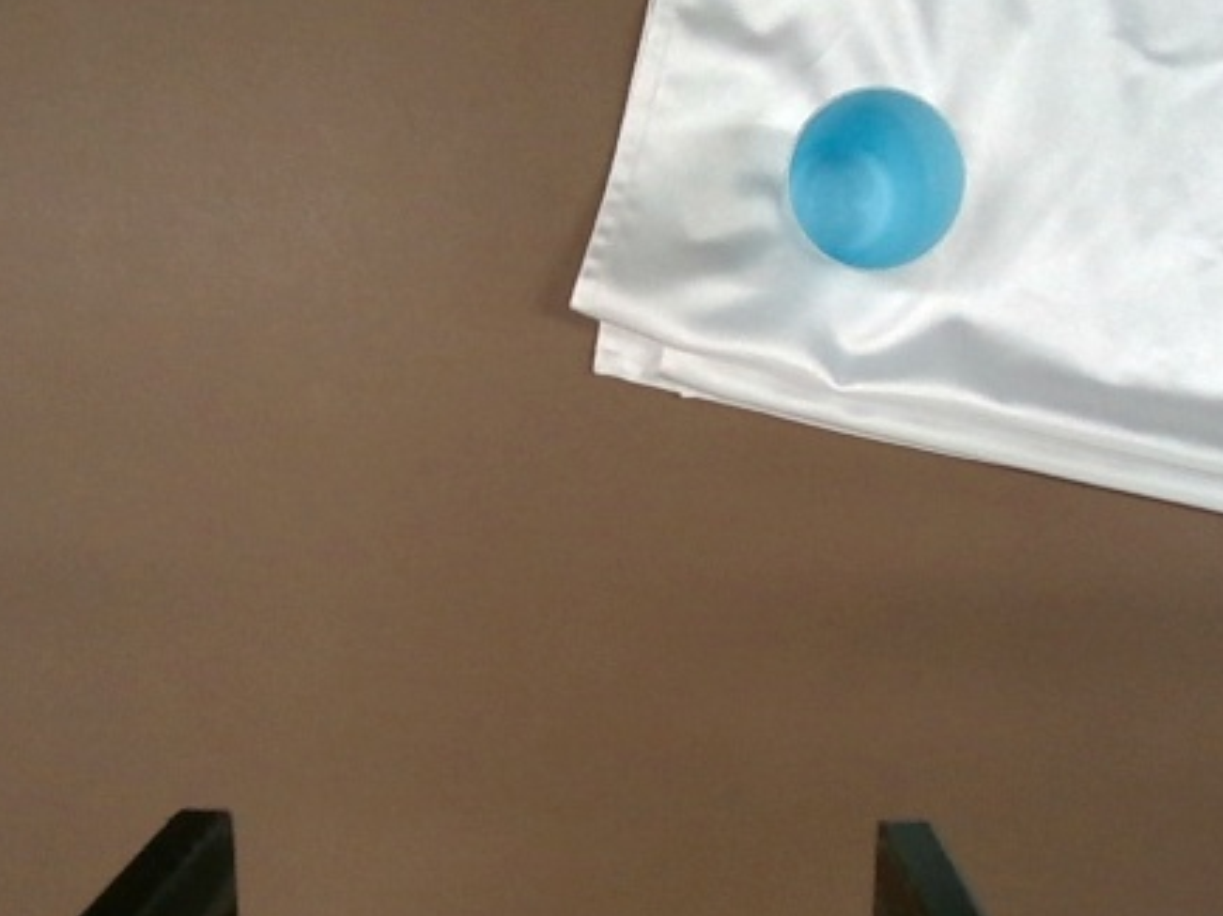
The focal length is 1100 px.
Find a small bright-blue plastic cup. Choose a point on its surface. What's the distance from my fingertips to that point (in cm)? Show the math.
Where the fingertips would meet: pixel (557, 870), depth ≈ 16.4 cm
Small bright-blue plastic cup: pixel (877, 176), depth ≈ 45.2 cm
Forward = object depth − fingertip depth = 45.2 − 16.4 = 28.8 cm
Right of the fingertips ≈ 11.5 cm
Down from the fingertips ≈ -17.9 cm
Straight-line distance = √(forward² + right² + down²) = √(28.8² + 11.5² + (-17.9)²) = 35.8 cm
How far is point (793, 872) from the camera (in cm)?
58.5
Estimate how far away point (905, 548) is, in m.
0.561
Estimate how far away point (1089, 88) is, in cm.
52.8
